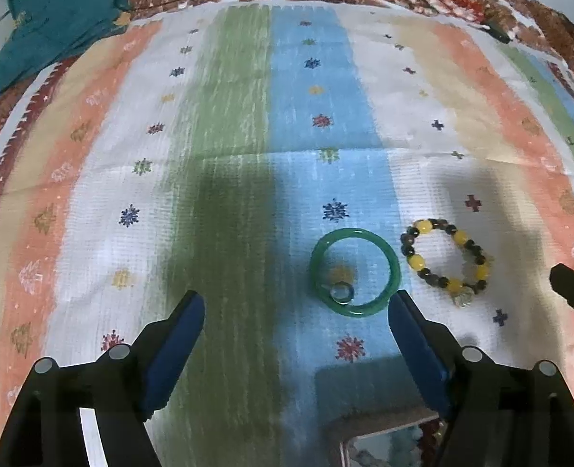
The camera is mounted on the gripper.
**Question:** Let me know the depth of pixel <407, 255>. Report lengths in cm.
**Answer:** It's 22.8 cm away.

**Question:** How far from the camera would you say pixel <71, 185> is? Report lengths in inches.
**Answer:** It's about 10.2 in away.

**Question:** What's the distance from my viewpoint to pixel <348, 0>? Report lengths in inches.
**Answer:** I'd estimate 18.2 in.

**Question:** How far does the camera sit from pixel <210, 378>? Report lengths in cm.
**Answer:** Its depth is about 18.7 cm.

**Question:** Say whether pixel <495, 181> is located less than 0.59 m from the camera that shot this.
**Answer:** yes

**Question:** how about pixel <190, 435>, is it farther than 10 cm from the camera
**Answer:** yes

